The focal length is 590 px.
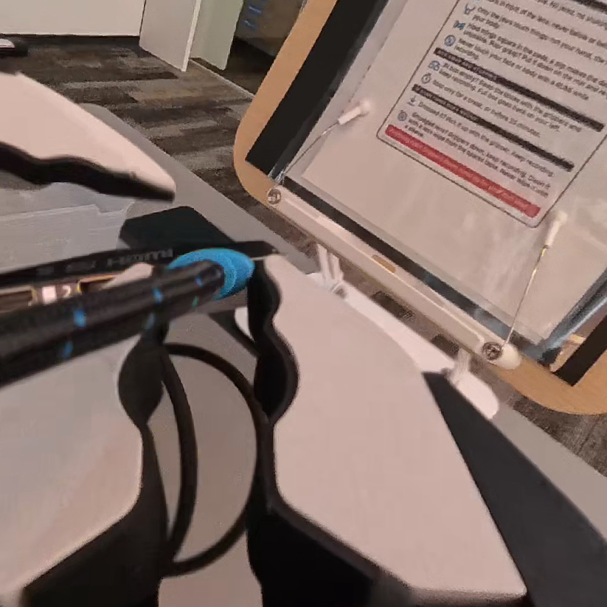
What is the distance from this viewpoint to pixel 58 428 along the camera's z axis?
0.08 m

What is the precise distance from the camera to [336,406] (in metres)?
0.09

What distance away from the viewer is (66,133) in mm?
160

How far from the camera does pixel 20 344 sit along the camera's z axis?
0.215ft

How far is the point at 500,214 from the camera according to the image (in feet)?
1.33

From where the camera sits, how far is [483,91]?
0.41m

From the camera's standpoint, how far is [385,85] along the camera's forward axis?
440mm

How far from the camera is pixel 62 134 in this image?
6.26 inches

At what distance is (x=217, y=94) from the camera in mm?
3286
